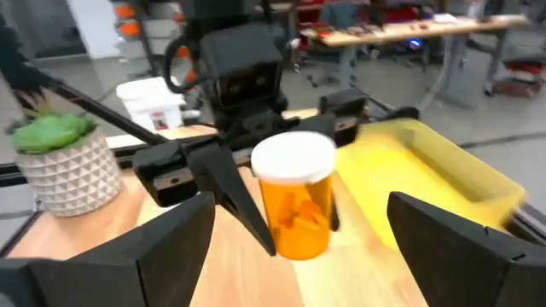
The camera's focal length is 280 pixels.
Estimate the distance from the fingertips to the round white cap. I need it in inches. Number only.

1.5

